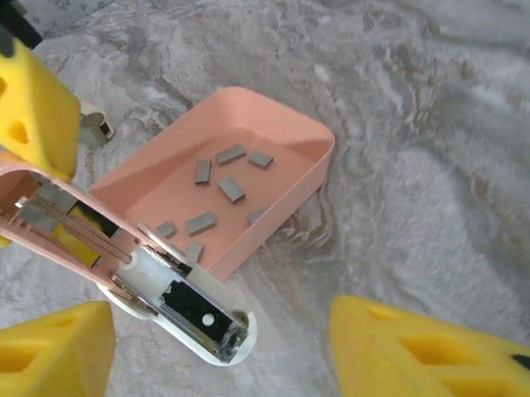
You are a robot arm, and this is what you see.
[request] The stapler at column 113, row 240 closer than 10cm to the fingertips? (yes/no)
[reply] yes
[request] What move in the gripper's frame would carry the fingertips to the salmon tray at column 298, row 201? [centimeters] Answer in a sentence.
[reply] In the tool frame, the offset from the fingertips to the salmon tray at column 298, row 201 is 6.3cm right, 7.5cm down and 18.9cm forward.
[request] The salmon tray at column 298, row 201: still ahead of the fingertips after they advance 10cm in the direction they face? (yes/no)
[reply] yes
